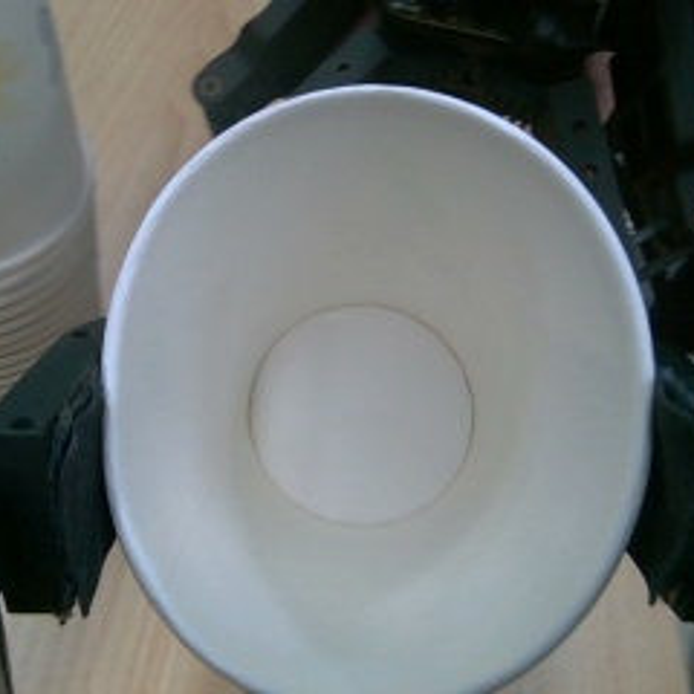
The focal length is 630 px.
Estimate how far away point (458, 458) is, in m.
0.11
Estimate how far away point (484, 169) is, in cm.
8.5
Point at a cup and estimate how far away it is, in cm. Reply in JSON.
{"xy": [380, 406], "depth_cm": 11.9}
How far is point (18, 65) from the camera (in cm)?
12.1
